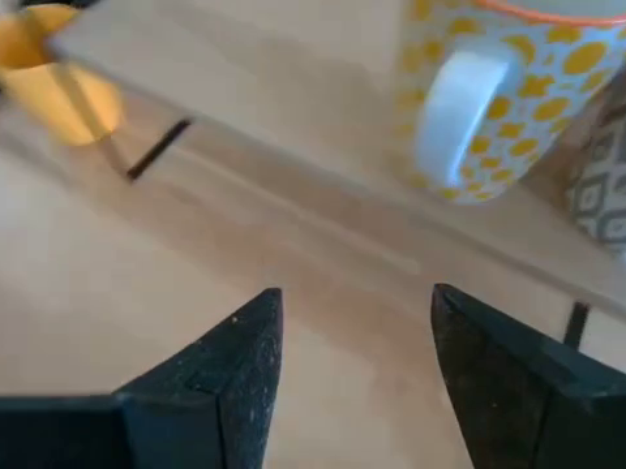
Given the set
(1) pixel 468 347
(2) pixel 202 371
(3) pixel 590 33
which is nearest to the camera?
(2) pixel 202 371

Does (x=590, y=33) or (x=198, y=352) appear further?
(x=590, y=33)

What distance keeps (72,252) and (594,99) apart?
38.0 cm

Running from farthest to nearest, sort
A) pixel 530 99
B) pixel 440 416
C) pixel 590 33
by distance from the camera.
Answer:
pixel 440 416, pixel 530 99, pixel 590 33

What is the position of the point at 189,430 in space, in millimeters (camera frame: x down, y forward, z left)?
(22, 48, 14)

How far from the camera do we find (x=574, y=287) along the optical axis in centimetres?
18.8

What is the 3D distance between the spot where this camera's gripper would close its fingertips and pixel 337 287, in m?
0.24

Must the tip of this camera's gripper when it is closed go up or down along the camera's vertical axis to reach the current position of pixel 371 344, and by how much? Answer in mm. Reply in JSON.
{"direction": "down", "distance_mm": 65}

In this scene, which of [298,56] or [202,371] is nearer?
[202,371]

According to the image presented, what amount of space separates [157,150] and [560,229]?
0.36 meters

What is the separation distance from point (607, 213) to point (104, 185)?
0.39 meters

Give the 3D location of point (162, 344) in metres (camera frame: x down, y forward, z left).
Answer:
(0.084, 0.325, 0.115)

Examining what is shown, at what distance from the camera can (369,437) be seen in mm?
290

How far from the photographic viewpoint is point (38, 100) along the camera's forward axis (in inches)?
14.35

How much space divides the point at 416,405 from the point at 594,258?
0.16m

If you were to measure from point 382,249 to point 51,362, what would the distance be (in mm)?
272

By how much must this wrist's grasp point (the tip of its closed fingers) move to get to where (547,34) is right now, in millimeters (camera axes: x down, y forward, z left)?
(-75, 8, -53)

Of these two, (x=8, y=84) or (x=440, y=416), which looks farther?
(x=8, y=84)

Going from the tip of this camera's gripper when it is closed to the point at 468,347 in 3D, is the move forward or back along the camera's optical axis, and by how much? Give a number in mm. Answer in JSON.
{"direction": "back", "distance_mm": 24}

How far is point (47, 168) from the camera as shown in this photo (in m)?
0.41

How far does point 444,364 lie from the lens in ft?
0.32

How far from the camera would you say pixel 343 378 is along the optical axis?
0.31 m

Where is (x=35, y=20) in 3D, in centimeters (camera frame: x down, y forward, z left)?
(-18.7, 37.0, 24.1)

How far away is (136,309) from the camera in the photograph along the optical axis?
33.9 centimetres

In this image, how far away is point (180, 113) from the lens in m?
0.25

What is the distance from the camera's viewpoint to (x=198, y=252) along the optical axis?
363mm

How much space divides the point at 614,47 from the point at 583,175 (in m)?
0.08
